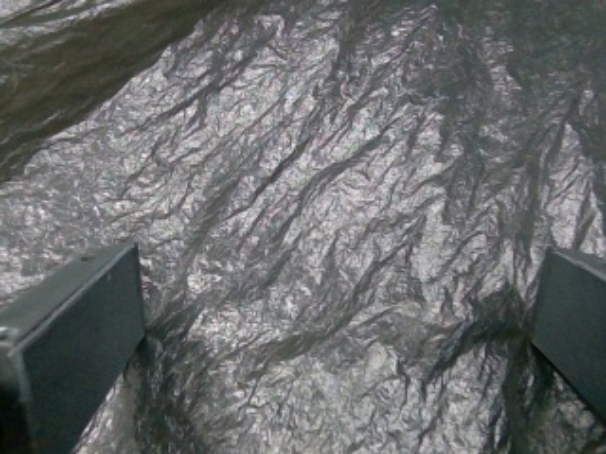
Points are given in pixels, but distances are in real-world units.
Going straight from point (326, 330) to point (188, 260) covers 4.2 cm.
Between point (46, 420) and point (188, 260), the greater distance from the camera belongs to point (188, 260).
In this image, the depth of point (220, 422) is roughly 9.5 cm.
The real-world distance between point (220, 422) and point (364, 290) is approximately 4.8 cm.
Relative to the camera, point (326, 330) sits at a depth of 10.7 cm.
